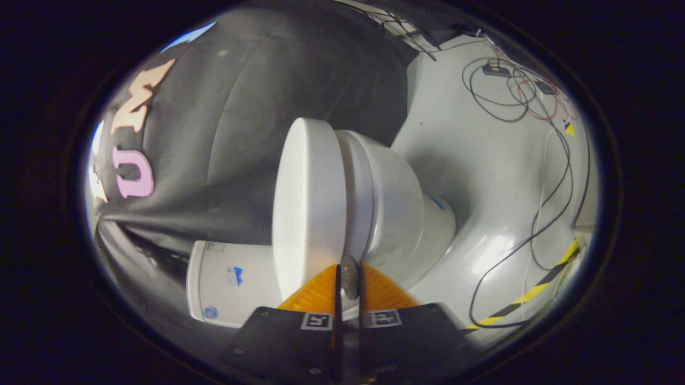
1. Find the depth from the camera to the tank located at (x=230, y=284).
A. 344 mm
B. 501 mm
A.
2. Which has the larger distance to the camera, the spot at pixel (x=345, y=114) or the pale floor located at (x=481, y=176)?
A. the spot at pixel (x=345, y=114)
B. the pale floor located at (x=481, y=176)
A.
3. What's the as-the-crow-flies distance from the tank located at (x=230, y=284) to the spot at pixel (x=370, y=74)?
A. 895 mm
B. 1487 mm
A.
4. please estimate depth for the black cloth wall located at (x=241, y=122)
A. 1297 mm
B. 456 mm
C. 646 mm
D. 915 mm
B.
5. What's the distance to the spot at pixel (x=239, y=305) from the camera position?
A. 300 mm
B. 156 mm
A.
